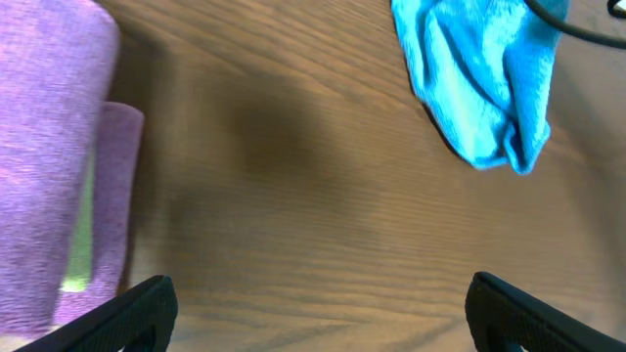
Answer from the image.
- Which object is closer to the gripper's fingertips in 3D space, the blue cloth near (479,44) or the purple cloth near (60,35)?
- the purple cloth
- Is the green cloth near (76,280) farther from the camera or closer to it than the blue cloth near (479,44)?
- closer
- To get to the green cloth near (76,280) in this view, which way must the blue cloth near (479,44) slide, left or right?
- left
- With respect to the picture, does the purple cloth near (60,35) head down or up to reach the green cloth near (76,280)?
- down
